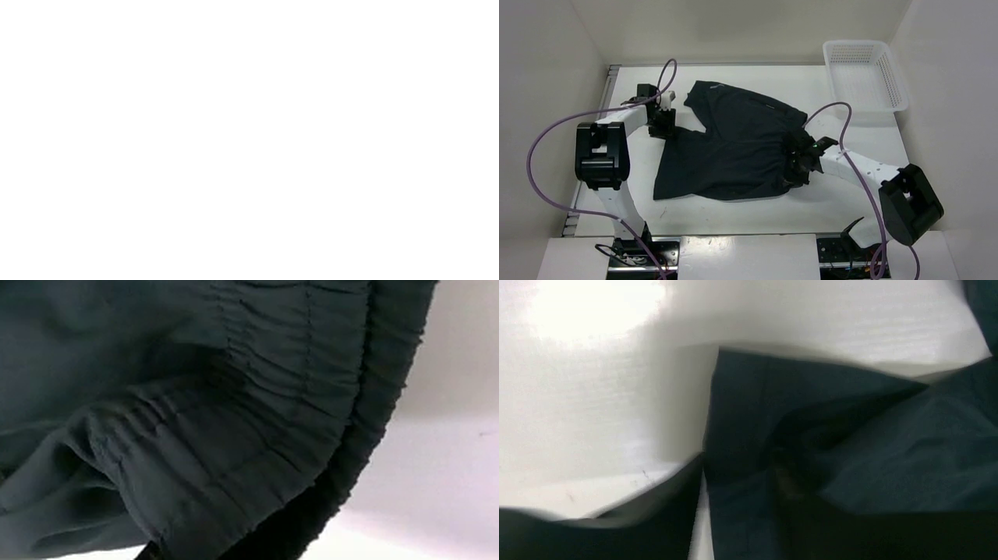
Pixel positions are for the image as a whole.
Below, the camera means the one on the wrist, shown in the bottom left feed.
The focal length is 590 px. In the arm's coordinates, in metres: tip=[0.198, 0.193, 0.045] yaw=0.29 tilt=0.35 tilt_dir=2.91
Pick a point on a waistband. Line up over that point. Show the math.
Waistband: pixel (318, 339)
Going straight down, the gripper lands at: (226, 464)
Error right in the picture: about 0.023 m
Error up in the picture: about 0.048 m
Picture right, in the arm's axes = (cos(yaw), sin(yaw)) = (cos(0.29), sin(0.29)) = (0.958, 0.286)
Picture up, in the arm's axes = (-sin(yaw), cos(yaw)) = (-0.286, 0.958)
Move = error right * picture right + error up * picture up = 0.023 * (0.958, 0.286) + 0.048 * (-0.286, 0.958) = (0.008, 0.053) m
New position = tip + move = (0.198, 0.193) + (0.008, 0.053) = (0.206, 0.246) m
Length of the move = sqrt(0.008^2 + 0.053^2) = 0.054 m
Already lined up (within 0.02 m)? 0.054 >= 0.02, so no
